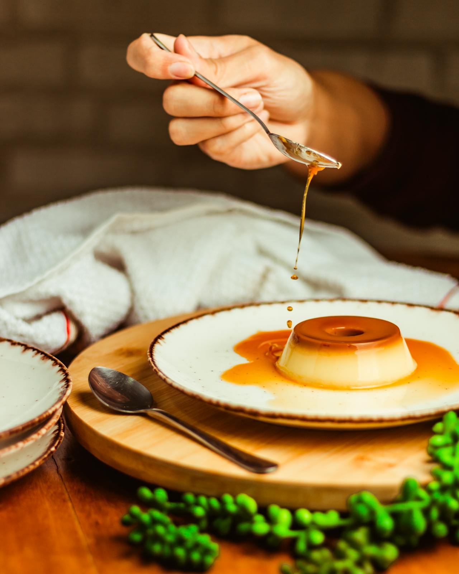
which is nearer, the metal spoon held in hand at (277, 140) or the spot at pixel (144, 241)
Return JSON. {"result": "metal spoon held in hand at (277, 140)"}
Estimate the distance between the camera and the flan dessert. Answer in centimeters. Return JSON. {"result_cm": 54.0}
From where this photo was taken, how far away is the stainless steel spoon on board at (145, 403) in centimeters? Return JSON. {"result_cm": 52.3}
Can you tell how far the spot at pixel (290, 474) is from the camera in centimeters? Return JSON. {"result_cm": 45.7}
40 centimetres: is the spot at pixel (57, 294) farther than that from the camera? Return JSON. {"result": true}
